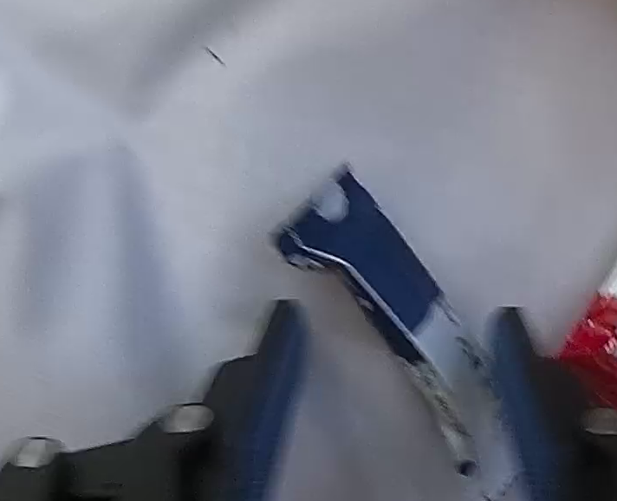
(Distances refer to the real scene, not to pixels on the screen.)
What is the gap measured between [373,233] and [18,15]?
112mm

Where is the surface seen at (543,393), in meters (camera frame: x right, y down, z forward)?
(0.038, 0.025, 0.081)

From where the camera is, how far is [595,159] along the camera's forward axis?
0.429 feet

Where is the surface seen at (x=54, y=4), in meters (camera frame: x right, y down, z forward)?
(-0.071, -0.062, 0.121)

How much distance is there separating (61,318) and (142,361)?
21 mm

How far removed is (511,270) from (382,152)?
1.78 inches

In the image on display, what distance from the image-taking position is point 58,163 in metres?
0.120

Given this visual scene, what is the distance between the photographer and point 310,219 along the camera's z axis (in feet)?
0.380

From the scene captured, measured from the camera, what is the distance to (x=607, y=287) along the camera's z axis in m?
0.123

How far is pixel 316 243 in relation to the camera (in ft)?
0.376

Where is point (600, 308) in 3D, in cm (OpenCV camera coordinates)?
(7.3, 1.6, 12.1)

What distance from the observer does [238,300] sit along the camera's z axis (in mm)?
125

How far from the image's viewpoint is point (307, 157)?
0.415 ft

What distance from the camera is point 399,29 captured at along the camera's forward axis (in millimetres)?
127

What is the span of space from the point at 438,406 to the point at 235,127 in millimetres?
81

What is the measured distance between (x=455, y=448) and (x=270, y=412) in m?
0.057

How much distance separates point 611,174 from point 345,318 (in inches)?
3.31

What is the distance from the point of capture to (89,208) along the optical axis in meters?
0.120
